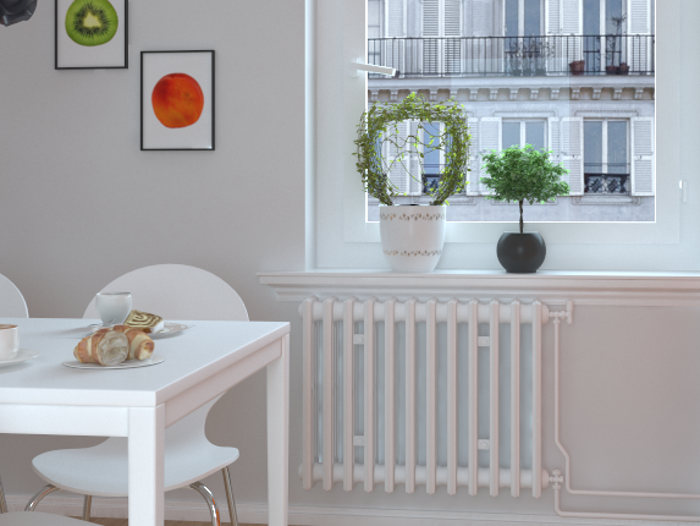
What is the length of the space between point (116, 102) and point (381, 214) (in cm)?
95

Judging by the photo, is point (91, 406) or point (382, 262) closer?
point (91, 406)

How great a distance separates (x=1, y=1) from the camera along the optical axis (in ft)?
7.61

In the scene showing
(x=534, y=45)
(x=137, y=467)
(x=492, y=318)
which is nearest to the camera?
(x=137, y=467)

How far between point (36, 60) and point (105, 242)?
645 mm

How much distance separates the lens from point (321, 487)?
3510mm

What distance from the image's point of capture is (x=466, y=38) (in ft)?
11.5

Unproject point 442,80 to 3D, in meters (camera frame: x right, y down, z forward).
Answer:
(0.31, -0.60, 3.52)

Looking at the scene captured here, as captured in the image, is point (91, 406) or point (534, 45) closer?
point (91, 406)

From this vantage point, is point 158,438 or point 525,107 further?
point 525,107

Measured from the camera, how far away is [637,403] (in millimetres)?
3315

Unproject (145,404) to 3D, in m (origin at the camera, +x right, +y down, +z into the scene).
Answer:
(-0.29, 0.20, 1.60)

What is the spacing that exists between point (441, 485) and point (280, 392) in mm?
1134

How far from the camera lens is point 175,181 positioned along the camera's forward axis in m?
3.53

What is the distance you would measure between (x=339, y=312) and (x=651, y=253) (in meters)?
1.03

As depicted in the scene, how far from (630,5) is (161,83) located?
1.54m

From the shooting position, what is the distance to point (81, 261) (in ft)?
11.8

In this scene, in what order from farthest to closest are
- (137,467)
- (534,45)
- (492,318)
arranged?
(534,45) > (492,318) > (137,467)

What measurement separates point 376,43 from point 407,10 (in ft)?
0.49

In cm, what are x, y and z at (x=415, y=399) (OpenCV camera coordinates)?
(21, 42, 338)

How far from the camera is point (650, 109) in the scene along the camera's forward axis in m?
3.41

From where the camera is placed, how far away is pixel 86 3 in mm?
3537

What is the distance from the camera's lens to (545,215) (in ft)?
11.5
